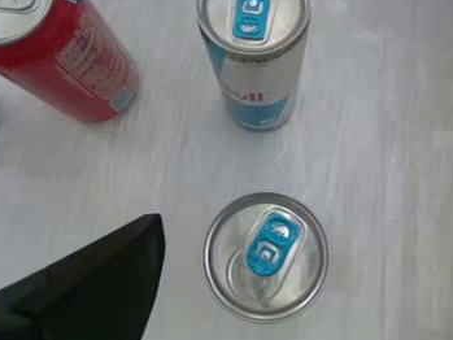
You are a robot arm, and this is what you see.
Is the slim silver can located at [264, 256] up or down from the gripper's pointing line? Move down.
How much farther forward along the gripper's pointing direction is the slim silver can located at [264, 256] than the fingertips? Approx. 5.1 cm.
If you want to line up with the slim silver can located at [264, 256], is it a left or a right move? Looks like left.
